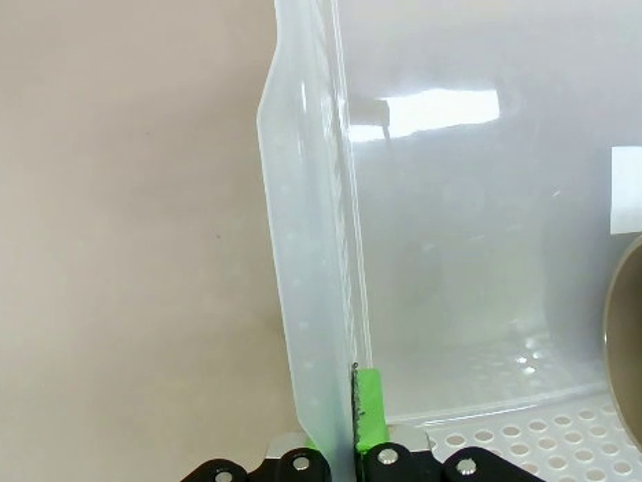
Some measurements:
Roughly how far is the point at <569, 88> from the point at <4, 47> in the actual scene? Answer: 254 mm
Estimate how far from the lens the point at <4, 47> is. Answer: 193 mm
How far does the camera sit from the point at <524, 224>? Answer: 187 mm
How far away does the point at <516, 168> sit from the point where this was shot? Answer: 182 mm
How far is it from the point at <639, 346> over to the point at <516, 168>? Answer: 95 mm
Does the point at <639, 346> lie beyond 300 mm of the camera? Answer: Nope
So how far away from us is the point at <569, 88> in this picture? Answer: 174 mm
